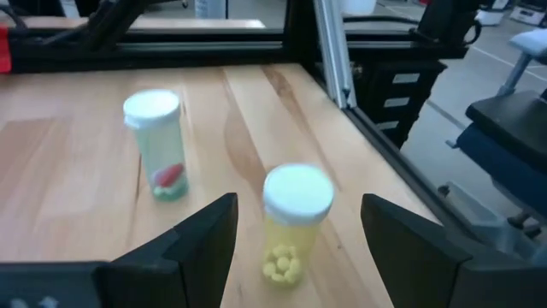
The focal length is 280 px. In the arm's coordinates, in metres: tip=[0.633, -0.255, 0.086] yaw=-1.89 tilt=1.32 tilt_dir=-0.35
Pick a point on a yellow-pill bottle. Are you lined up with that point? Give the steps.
Yellow-pill bottle: at (295, 224)
Where the gripper would land if lowered straight down: (301, 205)
Offset right in the picture ≈ -0.004 m
Offset up in the picture ≈ -0.012 m
Picture right, in the arm's axes = (cos(yaw), sin(yaw)) = (cos(-1.89), sin(-1.89)) = (-0.314, -0.949)
Picture up, in the arm's axes = (-sin(yaw), cos(yaw)) = (0.949, -0.314)
Move = offset right × picture right + offset up × picture up = -0.004 × (-0.314, -0.949) + (-0.012) × (0.949, -0.314) = (-0.010, 0.008) m
Target = tip + move = (0.633, -0.255) + (-0.010, 0.008) = (0.623, -0.247) m
Distance to move = √((-0.010)² + 0.008²) = 0.013 m
Lined up (within 0.02 m)? 0.013 < 0.02, so yes
